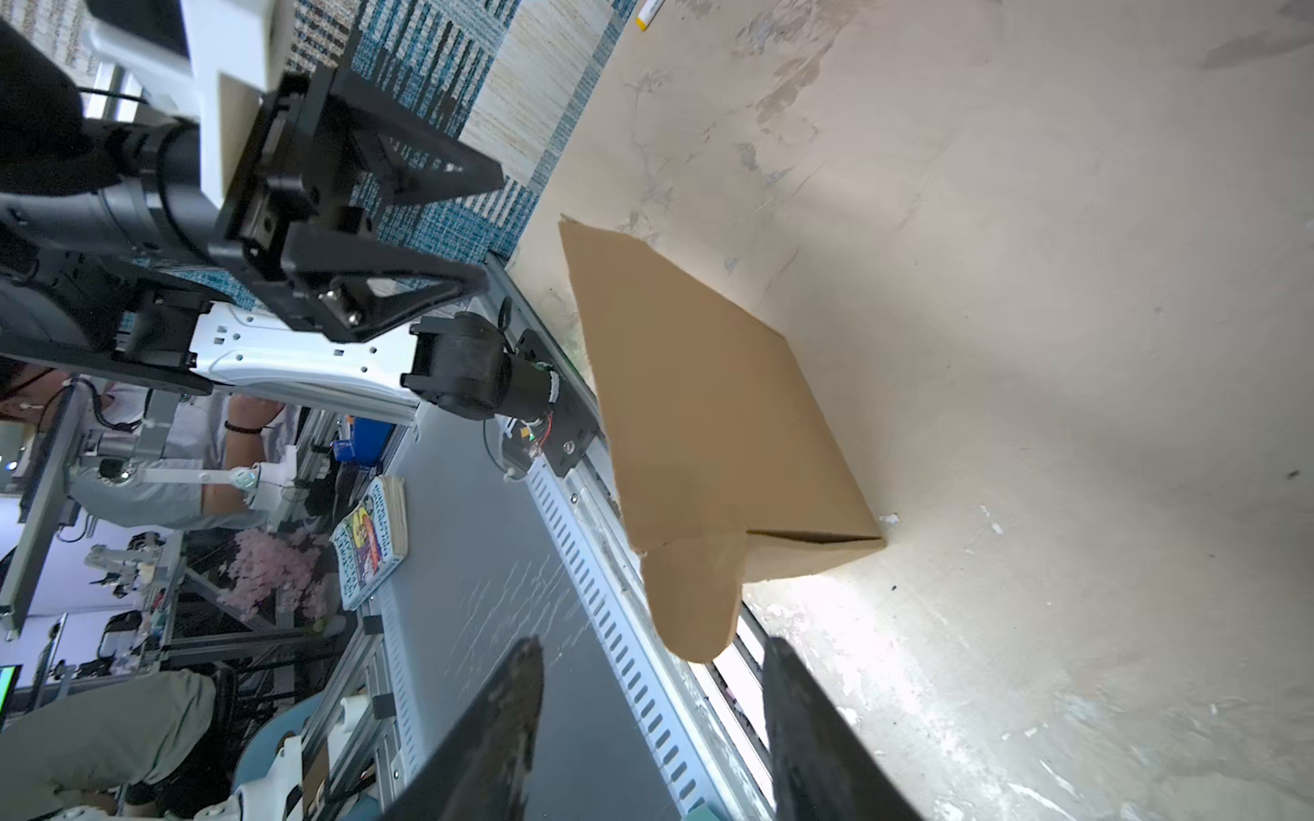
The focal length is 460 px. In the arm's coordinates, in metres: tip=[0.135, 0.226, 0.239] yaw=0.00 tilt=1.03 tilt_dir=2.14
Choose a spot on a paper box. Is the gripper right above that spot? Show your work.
Paper box: pixel (741, 497)
Where the gripper would land: (921, 609)
Gap right in the image ~ -0.024 m
Gap up in the image ~ 0.045 m
Image right, in the arm's axes = (cos(yaw), sin(yaw)) = (cos(0.00), sin(0.00)) = (1.000, 0.000)
Image up, in the arm's axes = (-sin(yaw), cos(yaw)) = (0.000, 1.000)
Move = gap right * image right + gap up * image up = -0.024 * (1.000, 0.000) + 0.045 * (0.000, 1.000) = (-0.024, 0.045) m
New position = tip + move = (0.135, 0.226) + (-0.024, 0.045) = (0.111, 0.271) m
Distance to move = sqrt((-0.024)**2 + 0.045**2) = 0.051 m
Lined up (within 0.02 m)? 0.051 >= 0.02, so no
